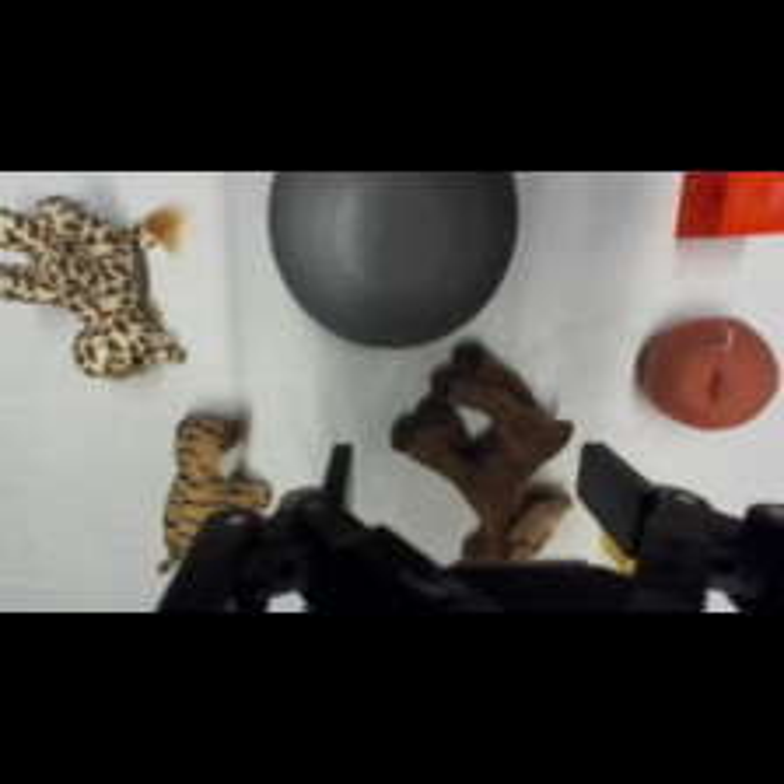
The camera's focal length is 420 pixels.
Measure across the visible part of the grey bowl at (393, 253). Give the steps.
Actual size ≈ 17.7 cm
Edges: (278, 260), (509, 260)
Apparent size = 509 - 278 = 231 px
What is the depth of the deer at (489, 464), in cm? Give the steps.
Actual size ≈ 16.3 cm
Edges: (422, 402), (555, 526)
Apparent size = sqrt((555 - 422)^2 + (526 - 402)^2) = 182 px
Depth = focal length * actual size / apparent size = 420 * 16.3 / 182 = 37.6 cm
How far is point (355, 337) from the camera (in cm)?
32.5
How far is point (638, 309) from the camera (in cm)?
38.1
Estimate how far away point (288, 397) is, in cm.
39.8
